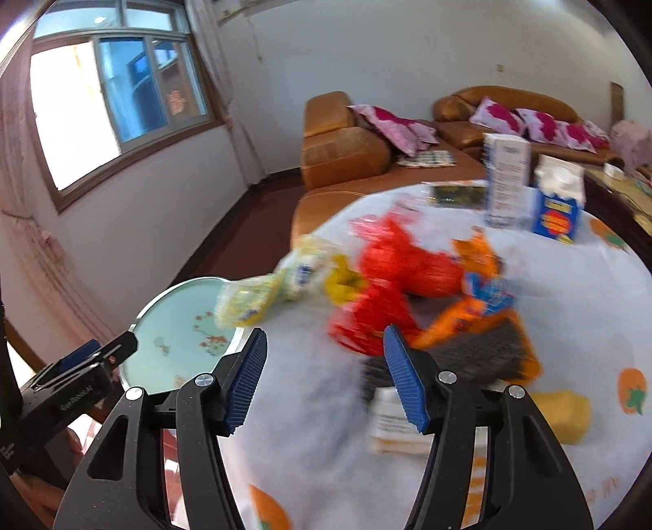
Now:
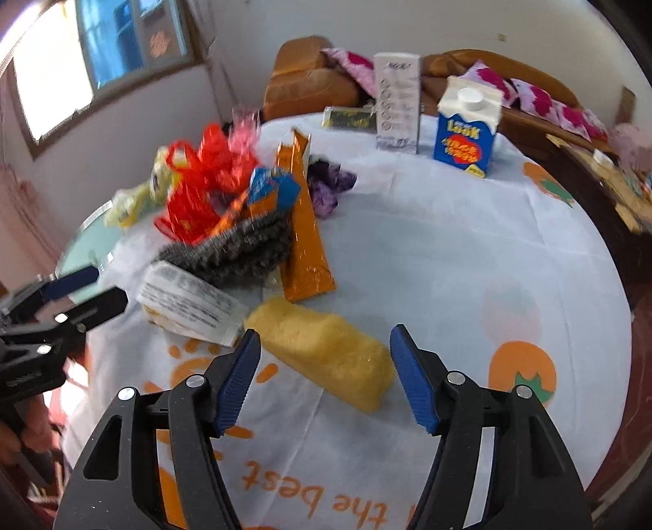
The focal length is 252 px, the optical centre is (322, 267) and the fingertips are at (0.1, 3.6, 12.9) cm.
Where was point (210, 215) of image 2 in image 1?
[408, 322]
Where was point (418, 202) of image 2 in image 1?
[548, 281]
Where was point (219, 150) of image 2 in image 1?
[399, 247]
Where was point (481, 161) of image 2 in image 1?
[570, 231]
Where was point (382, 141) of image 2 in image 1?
[494, 220]
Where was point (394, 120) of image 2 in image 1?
[504, 201]
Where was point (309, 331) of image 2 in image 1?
[561, 407]
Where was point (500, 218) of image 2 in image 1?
[596, 280]
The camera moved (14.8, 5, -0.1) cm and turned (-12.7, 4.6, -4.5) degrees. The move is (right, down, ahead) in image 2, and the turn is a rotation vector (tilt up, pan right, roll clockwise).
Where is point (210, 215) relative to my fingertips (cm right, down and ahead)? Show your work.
Match in image 1: (408, 322)
Lens distortion: too large to triangulate
Depth ≈ 19.8 cm
Right of the camera ≈ -9.6 cm
Down from the camera ≈ -4.4 cm
Offset = (right, down, depth) − fingertips = (-9.6, -4.4, 19.8) − (0.1, 3.6, 12.9) = (-9.7, -8.0, 6.9) cm
Between the fingers? no
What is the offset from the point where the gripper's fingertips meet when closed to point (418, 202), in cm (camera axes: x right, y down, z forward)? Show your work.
Match in image 1: (548, 281)
Lens distortion: too large to triangulate
Depth ≈ 21.8 cm
Right of the camera ≈ 8.9 cm
Down from the camera ≈ -6.0 cm
Offset = (right, down, depth) − fingertips = (8.9, -6.0, 21.8) − (0.1, 3.6, 12.9) = (8.8, -9.6, 8.9) cm
Between the fingers? no
